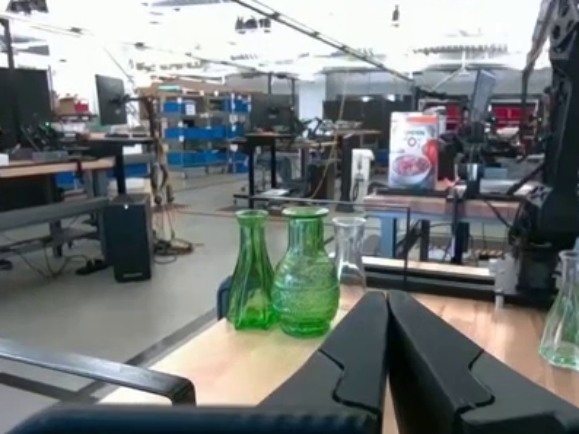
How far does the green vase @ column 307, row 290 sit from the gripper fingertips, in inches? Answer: About 15.7 inches.
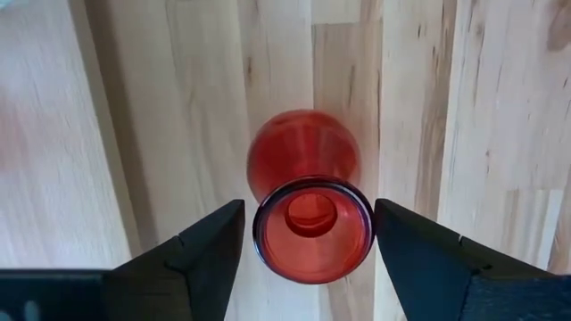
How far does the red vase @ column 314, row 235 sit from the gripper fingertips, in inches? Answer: About 0.4 inches.
